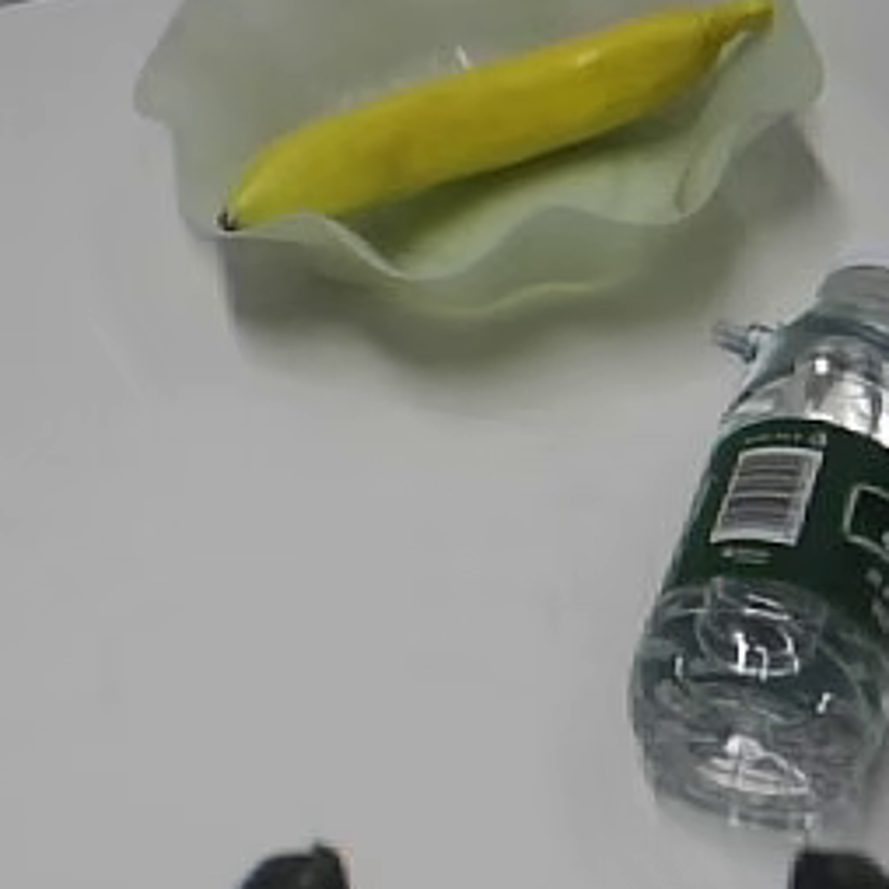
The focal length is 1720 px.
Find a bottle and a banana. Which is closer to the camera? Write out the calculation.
Bottle: at (782, 610), depth ~ 38.0 cm
Banana: at (516, 106), depth ~ 55.6 cm
Depths: 38.0 < 55.6
Closer: bottle
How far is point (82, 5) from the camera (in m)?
0.681
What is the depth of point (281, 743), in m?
0.433
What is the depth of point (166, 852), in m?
0.414
